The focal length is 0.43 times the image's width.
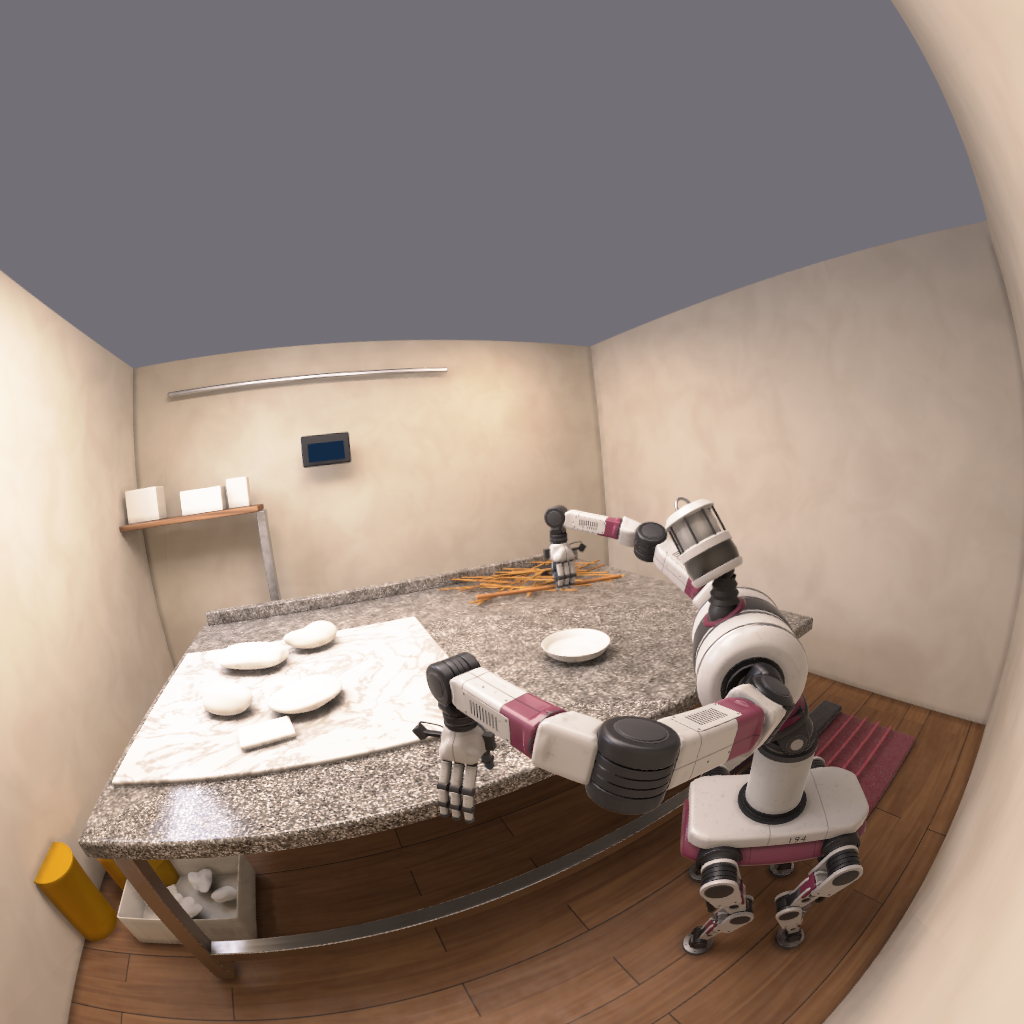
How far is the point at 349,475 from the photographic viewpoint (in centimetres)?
314.3

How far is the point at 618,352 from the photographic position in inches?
143.75

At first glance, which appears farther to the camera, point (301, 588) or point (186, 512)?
point (301, 588)

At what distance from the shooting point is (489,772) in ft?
3.118

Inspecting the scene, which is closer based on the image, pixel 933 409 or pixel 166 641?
pixel 933 409

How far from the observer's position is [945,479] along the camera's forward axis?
4.705 feet

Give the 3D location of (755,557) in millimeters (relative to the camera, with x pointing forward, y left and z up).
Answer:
(2670, -1655, -309)

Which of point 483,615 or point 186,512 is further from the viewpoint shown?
point 186,512

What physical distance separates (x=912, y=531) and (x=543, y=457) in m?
2.927

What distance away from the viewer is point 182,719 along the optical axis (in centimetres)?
108.5

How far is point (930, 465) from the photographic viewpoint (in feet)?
4.942

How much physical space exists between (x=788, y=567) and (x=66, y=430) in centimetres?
429.2

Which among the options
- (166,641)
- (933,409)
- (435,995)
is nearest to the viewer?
(435,995)

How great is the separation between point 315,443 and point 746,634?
2.844 meters

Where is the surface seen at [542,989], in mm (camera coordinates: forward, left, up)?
(736, -89, -1397)

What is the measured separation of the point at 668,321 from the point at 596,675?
2.775 metres

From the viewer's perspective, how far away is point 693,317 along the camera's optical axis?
2.824m

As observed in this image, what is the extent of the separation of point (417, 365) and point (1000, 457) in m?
3.855

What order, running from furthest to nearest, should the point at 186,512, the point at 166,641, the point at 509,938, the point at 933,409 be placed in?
the point at 166,641 > the point at 186,512 > the point at 933,409 > the point at 509,938

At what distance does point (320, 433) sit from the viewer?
9.924 ft

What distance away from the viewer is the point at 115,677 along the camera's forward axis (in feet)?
5.352

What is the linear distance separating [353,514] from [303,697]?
6.991 feet

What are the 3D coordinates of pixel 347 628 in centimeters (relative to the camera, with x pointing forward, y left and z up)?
(206.7, 83.1, -58.9)
